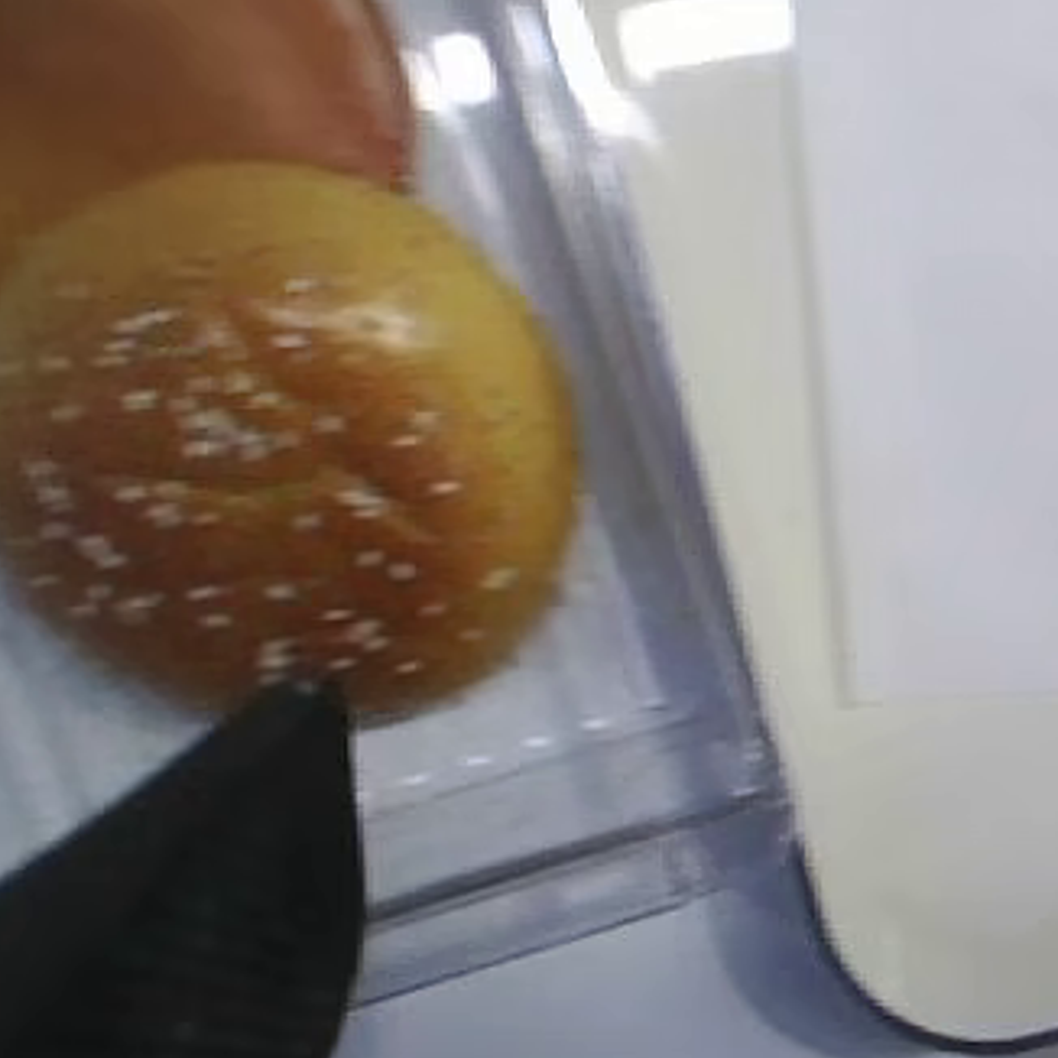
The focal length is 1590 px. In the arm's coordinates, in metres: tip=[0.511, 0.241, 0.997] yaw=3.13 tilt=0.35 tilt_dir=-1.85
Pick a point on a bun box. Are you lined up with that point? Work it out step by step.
Bun box: at (618, 718)
Going straight down, the gripper lands at: (640, 603)
Error right in the picture: about -0.004 m
Error up in the picture: about -0.020 m
Picture right, in the arm's axes = (cos(yaw), sin(yaw)) = (cos(3.13), sin(3.13)) = (-1.000, 0.012)
Picture up, in the arm's axes = (-sin(yaw), cos(yaw)) = (-0.012, -1.000)
Move = error right * picture right + error up * picture up = -0.004 * (-1.000, 0.012) + (-0.020) * (-0.012, -1.000) = (0.004, 0.020) m
Goal = tip + move = (0.511, 0.241) + (0.004, 0.020) = (0.515, 0.261) m
Length of the move = sqrt(0.004^2 + 0.020^2) = 0.02040 m
Lined up (within 0.02 m)? 0.02040 >= 0.02, so no
